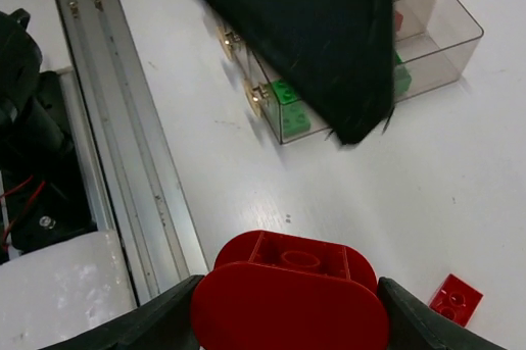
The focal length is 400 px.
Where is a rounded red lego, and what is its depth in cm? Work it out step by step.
Pixel: (290, 320)
Opposite edges: (194, 291), (388, 326)
Span in pixels = sqrt((388 - 194)^2 + (326 - 291)^2) = 197 px
True span ≈ 6.0 cm
Distance = focal length * true span / span in pixels = 400 * 6.0 / 197 = 12.2 cm
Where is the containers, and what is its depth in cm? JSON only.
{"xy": [435, 40], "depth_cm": 46.4}
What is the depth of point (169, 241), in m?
0.369
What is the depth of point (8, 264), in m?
0.342
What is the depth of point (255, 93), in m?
0.390
